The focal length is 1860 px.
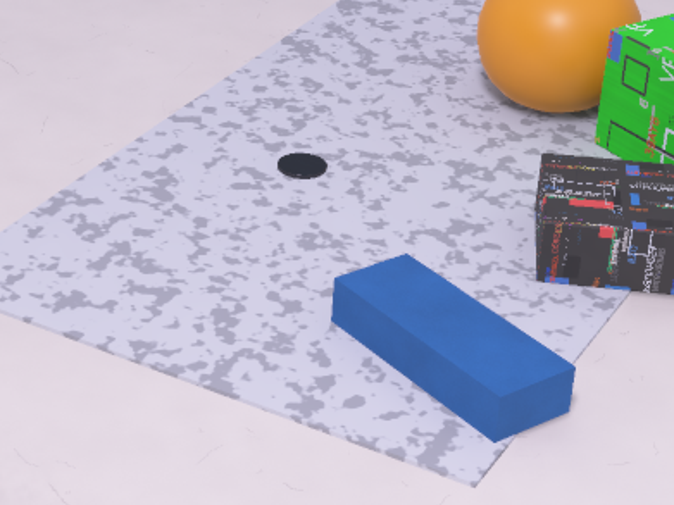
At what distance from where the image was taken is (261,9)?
3.545 ft

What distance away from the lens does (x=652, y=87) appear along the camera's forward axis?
35.56 inches

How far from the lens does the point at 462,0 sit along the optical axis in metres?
1.10

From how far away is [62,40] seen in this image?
3.369 feet

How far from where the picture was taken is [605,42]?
3.059 ft

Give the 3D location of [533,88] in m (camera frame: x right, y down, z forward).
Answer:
(0.098, -0.082, 0.944)

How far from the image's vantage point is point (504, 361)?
2.398 ft

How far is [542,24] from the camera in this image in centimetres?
92.9

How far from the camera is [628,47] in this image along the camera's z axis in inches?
35.82

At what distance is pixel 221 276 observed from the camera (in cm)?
81.3

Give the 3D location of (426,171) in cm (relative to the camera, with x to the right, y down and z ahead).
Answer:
(4.3, -3.9, 91.1)
